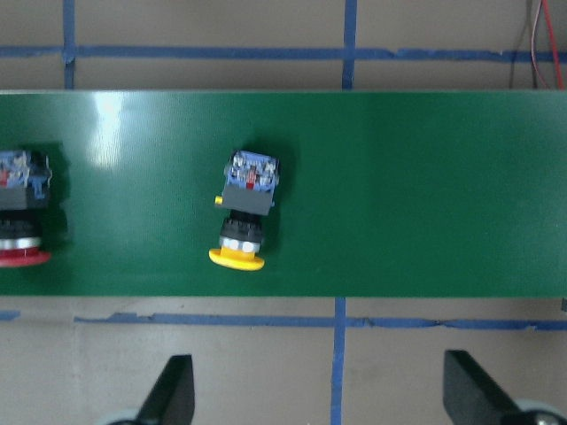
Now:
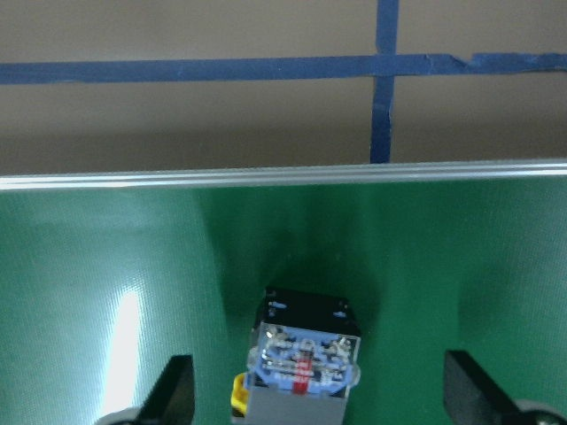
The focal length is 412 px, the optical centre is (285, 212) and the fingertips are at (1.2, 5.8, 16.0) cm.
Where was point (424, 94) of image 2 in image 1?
[371, 70]
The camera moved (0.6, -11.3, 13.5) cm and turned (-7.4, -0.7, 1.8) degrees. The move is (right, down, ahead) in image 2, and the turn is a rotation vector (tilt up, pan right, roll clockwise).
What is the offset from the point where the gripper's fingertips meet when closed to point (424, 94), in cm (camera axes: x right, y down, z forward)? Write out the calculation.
Match in image 1: (371, 70)
Lens distortion: small
With the camera's turn undone = (371, 70) rotated by (7.4, 0.7, -1.8) degrees = (376, 4)
Parallax in y = 4 − 94 = -90 px
Pixels from centre = 4 − 212 = -208 px
Depth = (focal length × move down − pixels from centre × move ahead) / parallax = (412 × (-11.3) − (-208) × 13.5) / (-90) = (-4655.6 − (-2808)) / (-90) = -1847.6 / (-90) = 20.5 cm
Right of the camera = (x − centre x) × depth / focal length = (424 − 285) × 20.5 / 412 = 6.9 cm
Down from the camera = (y − centre y) × depth / focal length = (94 − 212) × 20.5 / 412 = -5.9 cm
From the fingertips = (right, down, depth) − fingertips = (6.9, -5.9, 20.5) − (1.2, 5.8, 16.0) = (5.7, -11.7, 4.5) cm
Would closing now pinch that exact spot? no
